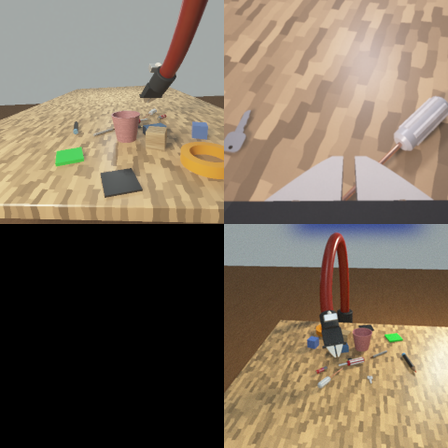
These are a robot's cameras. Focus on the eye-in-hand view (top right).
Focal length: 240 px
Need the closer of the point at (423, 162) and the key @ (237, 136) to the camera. the point at (423, 162)
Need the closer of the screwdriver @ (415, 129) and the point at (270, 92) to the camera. the screwdriver @ (415, 129)
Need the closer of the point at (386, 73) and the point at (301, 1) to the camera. the point at (386, 73)
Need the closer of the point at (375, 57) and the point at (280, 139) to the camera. the point at (280, 139)
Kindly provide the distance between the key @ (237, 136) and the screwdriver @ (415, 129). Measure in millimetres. 160 mm
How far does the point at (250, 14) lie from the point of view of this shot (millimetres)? 347 mm
